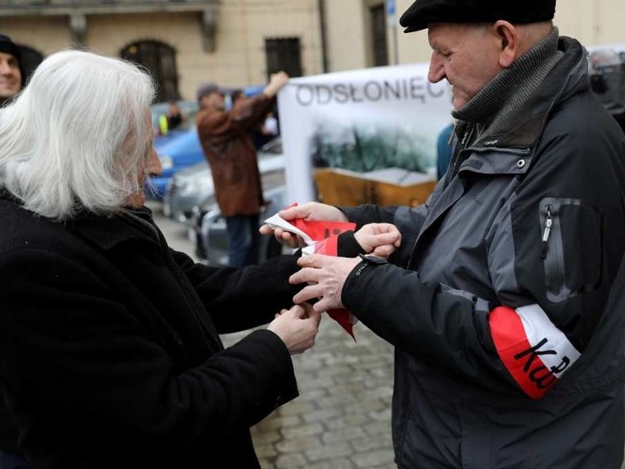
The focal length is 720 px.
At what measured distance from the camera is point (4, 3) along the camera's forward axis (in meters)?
20.3

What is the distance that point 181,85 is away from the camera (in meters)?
22.0

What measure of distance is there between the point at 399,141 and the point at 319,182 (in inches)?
30.3

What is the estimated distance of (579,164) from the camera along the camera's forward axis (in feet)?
4.71

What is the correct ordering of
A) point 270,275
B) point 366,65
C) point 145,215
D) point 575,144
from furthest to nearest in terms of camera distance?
point 366,65 > point 270,275 > point 145,215 > point 575,144

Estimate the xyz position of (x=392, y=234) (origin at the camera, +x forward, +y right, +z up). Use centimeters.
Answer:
(201, 23, 0)

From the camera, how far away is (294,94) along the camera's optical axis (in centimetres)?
597

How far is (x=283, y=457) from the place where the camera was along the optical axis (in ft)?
12.4

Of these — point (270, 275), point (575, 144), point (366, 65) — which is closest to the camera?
point (575, 144)

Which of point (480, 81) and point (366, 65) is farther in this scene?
point (366, 65)

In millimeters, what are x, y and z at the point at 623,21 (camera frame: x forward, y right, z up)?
(8497, 3695, 2523)

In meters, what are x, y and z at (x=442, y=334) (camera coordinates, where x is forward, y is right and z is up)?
(1.51, 0.28, -0.21)

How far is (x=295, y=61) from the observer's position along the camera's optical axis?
890 inches

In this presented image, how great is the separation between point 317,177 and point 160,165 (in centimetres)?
424

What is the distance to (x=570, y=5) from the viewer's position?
906 centimetres

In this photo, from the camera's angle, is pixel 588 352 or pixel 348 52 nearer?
pixel 588 352

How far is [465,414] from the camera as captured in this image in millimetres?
1700

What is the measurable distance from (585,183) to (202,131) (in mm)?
5436

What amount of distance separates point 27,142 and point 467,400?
3.78 ft

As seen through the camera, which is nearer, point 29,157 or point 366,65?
point 29,157

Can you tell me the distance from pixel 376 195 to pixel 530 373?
4.28 meters

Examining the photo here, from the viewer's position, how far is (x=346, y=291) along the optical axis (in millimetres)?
1650

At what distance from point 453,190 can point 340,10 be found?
20.1 meters
